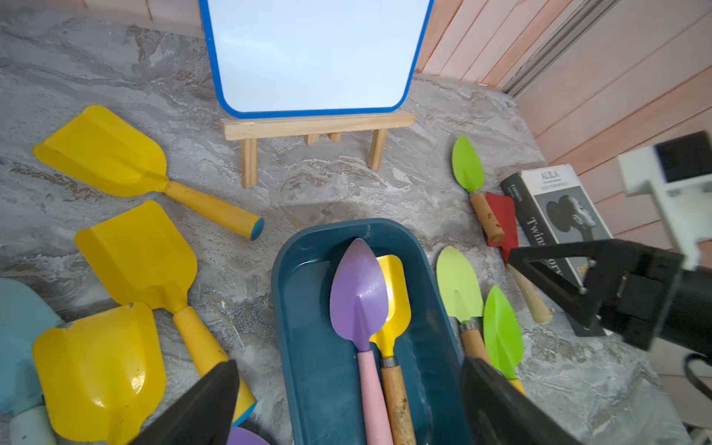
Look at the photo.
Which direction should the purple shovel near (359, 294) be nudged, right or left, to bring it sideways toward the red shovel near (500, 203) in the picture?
right
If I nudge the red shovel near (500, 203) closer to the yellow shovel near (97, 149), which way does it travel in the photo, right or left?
left
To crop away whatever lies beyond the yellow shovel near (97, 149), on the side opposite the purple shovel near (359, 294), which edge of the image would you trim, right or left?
left
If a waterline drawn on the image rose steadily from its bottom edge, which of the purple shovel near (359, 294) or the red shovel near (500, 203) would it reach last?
the red shovel
